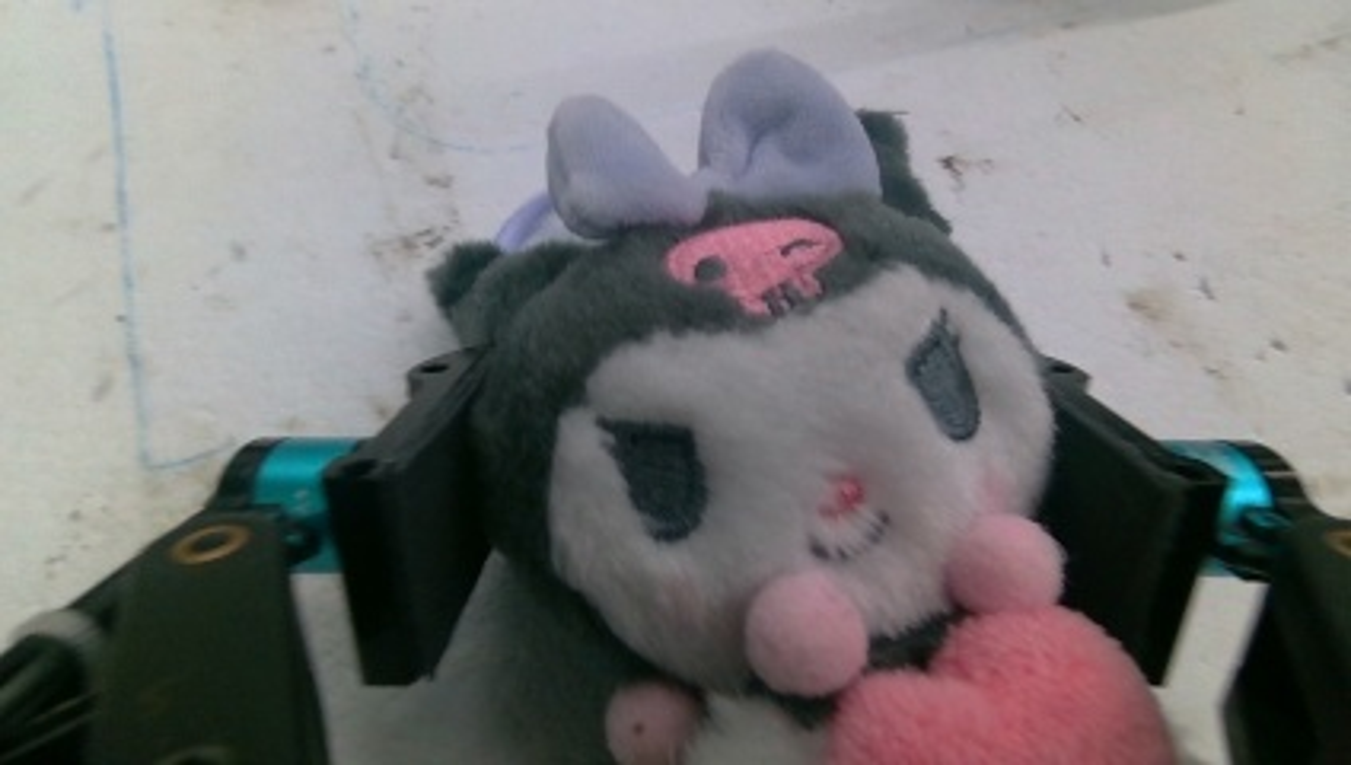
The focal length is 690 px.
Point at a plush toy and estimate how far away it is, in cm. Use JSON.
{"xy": [763, 428], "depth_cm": 6.8}
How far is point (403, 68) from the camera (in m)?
0.168
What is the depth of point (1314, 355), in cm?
13.7
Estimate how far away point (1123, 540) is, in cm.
7.3
